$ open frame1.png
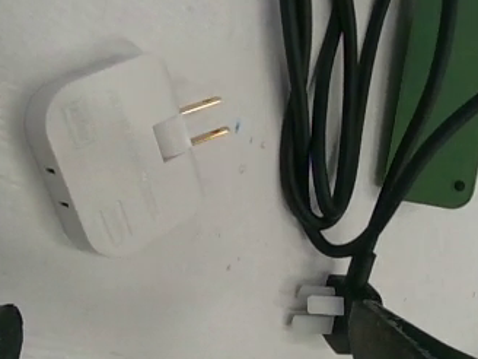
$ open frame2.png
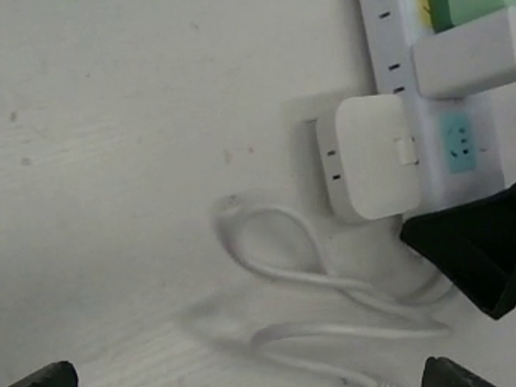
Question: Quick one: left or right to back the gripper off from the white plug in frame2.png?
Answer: left

